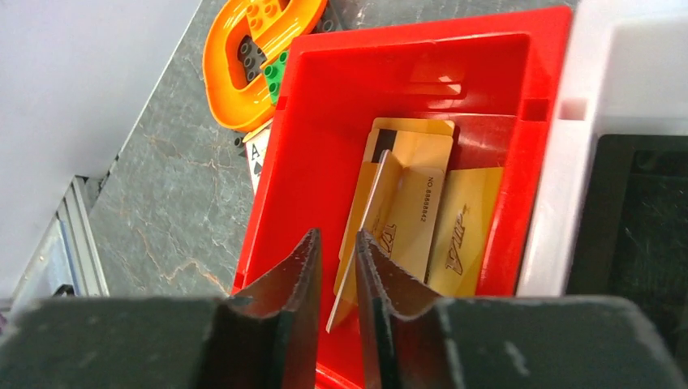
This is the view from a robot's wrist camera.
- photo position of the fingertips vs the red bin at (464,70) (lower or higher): Lower.
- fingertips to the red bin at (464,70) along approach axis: 1.9 in.
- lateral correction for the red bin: Right.
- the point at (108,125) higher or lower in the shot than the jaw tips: Higher.
